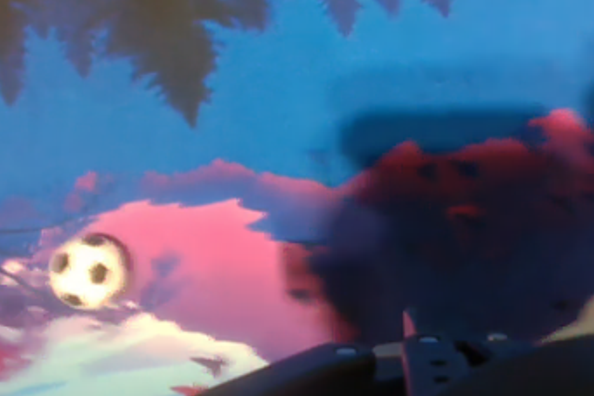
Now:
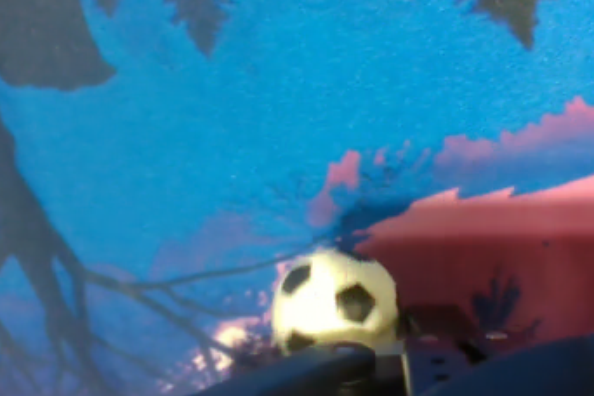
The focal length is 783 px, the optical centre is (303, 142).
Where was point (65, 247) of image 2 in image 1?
out of view
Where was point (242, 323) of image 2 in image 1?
[18, 260]
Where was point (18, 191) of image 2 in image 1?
out of view
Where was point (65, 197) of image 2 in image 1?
out of view
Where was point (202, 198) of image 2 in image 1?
[2, 187]
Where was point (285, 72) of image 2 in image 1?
[56, 122]
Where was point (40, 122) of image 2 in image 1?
out of view
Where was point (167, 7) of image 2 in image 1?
out of view
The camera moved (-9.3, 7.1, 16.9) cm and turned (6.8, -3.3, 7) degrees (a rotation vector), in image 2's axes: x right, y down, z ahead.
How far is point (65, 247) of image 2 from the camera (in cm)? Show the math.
In image 1: out of view, so can't triangulate
Estimated depth ≈ 23.5 cm
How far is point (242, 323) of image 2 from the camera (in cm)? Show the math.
In image 1: (18, 260)
Lens distortion: small
Without the rotation = (18, 260) rotated by (-6.8, 3.3, -7) degrees = (83, 386)
Shift in x = 83 − 242 = -159 px
Pixels from centre = 83 − 303 = -220 px
Depth = (focal length × move right − pixels from centre × move ahead) ÷ shift = (783 × (-9.3) − (-220) × 16.9) ÷ (-159) = (-7281.9 − (-3718)) ÷ (-159) = -3563.9 ÷ (-159) = 22.4 cm
